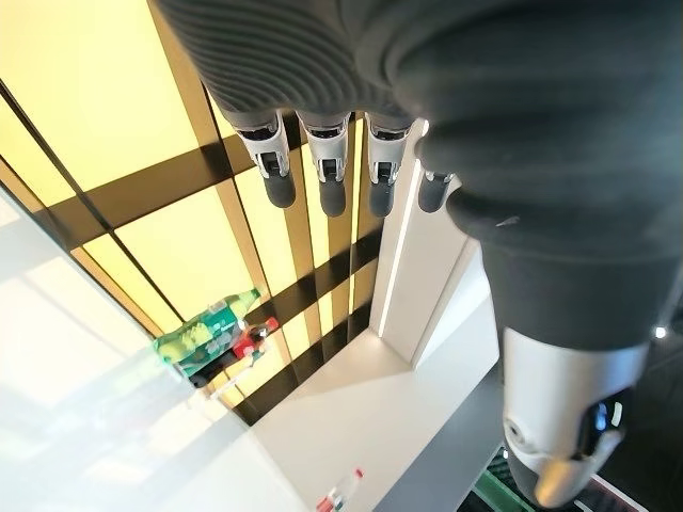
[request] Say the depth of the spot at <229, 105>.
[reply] The spot at <229, 105> is at a depth of 8.7cm.
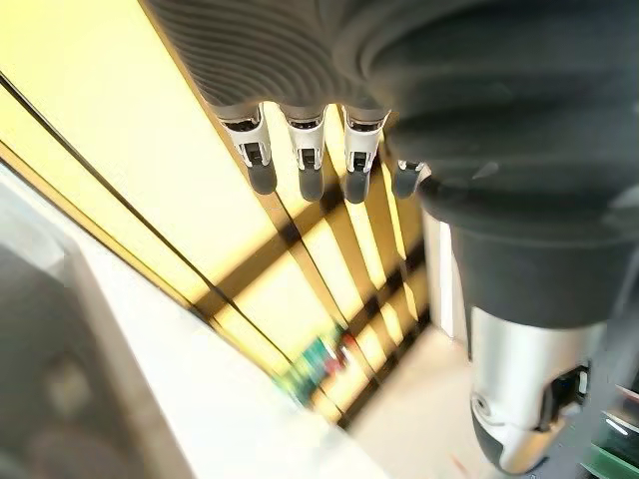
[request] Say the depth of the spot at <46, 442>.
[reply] The spot at <46, 442> is at a depth of 19.9cm.
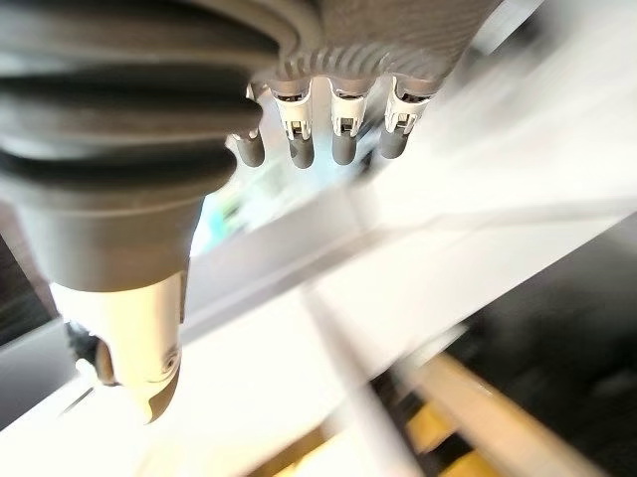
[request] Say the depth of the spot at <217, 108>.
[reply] The spot at <217, 108> is at a depth of 6.4cm.
